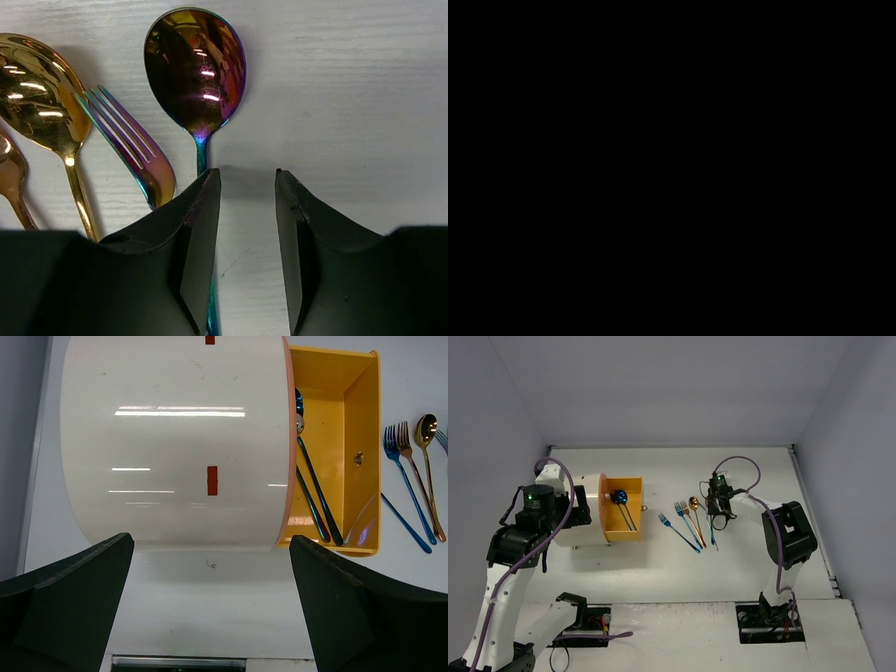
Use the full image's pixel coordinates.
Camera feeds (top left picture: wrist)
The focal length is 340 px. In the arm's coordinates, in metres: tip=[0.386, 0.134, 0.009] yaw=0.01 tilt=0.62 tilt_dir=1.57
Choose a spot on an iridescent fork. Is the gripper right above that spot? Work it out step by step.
Iridescent fork: pixel (134, 144)
Going straight down, the gripper lands at: (246, 173)
Offset right in the picture ≈ -0.048 m
Offset up in the picture ≈ 0.016 m
Picture right, in the arm's axes = (cos(yaw), sin(yaw)) = (cos(0.01), sin(0.01)) = (1.000, 0.010)
Picture up, in the arm's axes = (-sin(yaw), cos(yaw)) = (-0.010, 1.000)
Move = offset right * picture right + offset up * picture up = -0.048 * (1.000, 0.010) + 0.016 * (-0.010, 1.000) = (-0.048, 0.016) m
Goal = tip + move = (0.386, 0.134) + (-0.048, 0.016) = (0.338, 0.150) m
Length of the move = sqrt((-0.048)^2 + 0.016^2) = 0.051 m
Lined up (within 0.02 m)? 0.051 >= 0.02, so no
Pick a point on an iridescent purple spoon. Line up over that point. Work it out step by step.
Iridescent purple spoon: pixel (195, 67)
Going straight down, the gripper lands at: (246, 173)
Offset right in the picture ≈ -0.019 m
Offset up in the picture ≈ 0.048 m
Picture right, in the arm's axes = (cos(yaw), sin(yaw)) = (cos(0.01), sin(0.01)) = (1.000, 0.010)
Picture up, in the arm's axes = (-sin(yaw), cos(yaw)) = (-0.010, 1.000)
Move = offset right * picture right + offset up * picture up = -0.019 * (1.000, 0.010) + 0.048 * (-0.010, 1.000) = (-0.019, 0.048) m
Goal = tip + move = (0.386, 0.134) + (-0.019, 0.048) = (0.367, 0.182) m
Length of the move = sqrt((-0.019)^2 + 0.048^2) = 0.052 m
Already lined up (within 0.02 m)? 0.052 >= 0.02, so no
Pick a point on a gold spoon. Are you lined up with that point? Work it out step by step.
Gold spoon: pixel (27, 89)
Going straight down, the gripper lands at: (246, 173)
Offset right in the picture ≈ -0.082 m
Offset up in the picture ≈ 0.042 m
Picture right, in the arm's axes = (cos(yaw), sin(yaw)) = (cos(0.01), sin(0.01)) = (1.000, 0.010)
Picture up, in the arm's axes = (-sin(yaw), cos(yaw)) = (-0.010, 1.000)
Move = offset right * picture right + offset up * picture up = -0.082 * (1.000, 0.010) + 0.042 * (-0.010, 1.000) = (-0.082, 0.041) m
Goal = tip + move = (0.386, 0.134) + (-0.082, 0.041) = (0.304, 0.175) m
Length of the move = sqrt((-0.082)^2 + 0.041^2) = 0.092 m
Lined up (within 0.02 m)? 0.092 >= 0.02, so no
